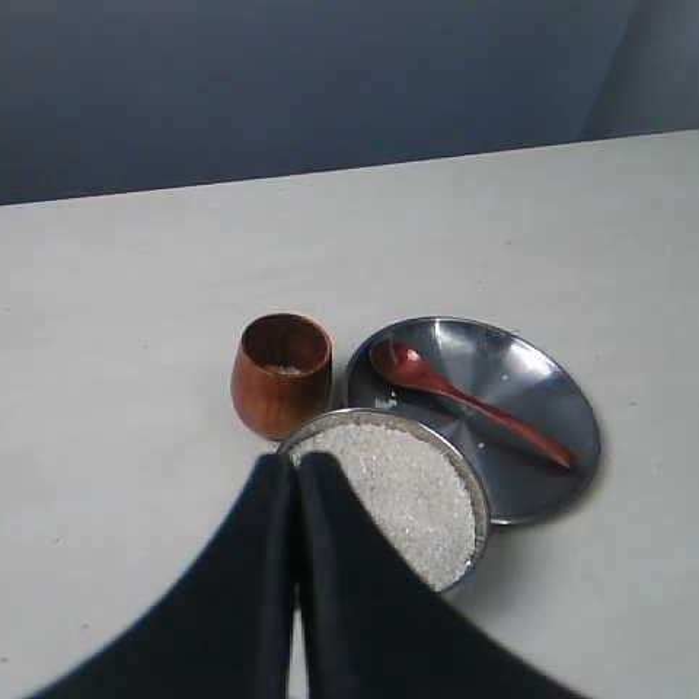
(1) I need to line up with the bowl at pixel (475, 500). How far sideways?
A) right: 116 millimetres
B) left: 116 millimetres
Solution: A) right: 116 millimetres
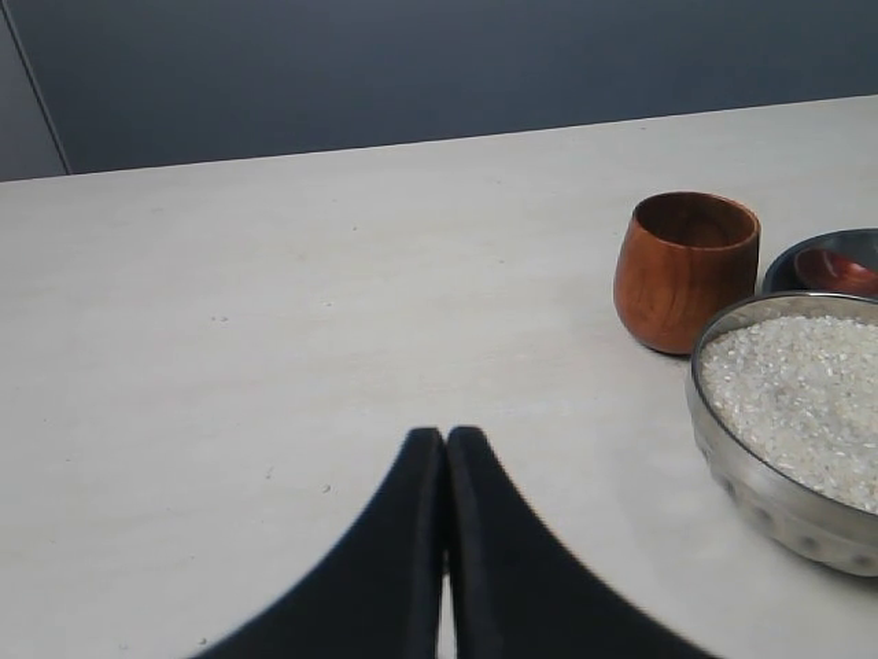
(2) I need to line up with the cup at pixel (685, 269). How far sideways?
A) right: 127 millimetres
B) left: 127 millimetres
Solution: A) right: 127 millimetres
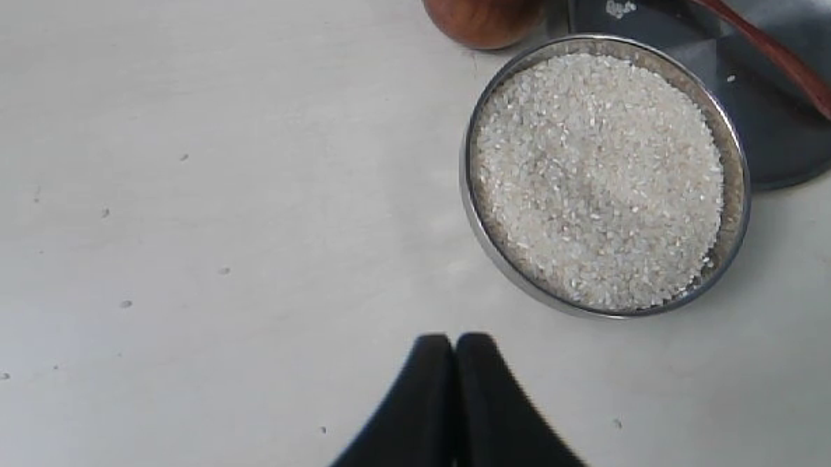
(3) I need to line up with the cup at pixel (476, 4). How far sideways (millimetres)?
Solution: right: 13 millimetres
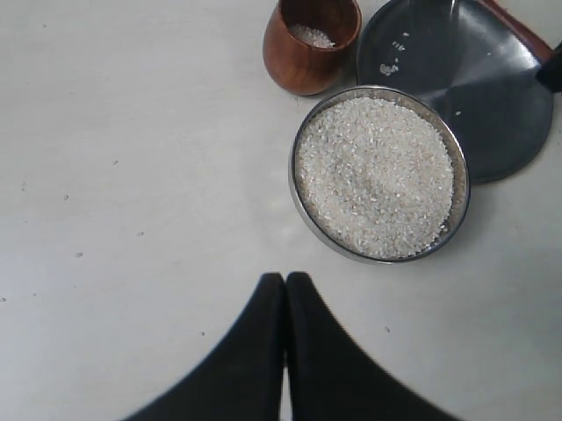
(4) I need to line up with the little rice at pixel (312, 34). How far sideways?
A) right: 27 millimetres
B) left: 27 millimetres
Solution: A) right: 27 millimetres
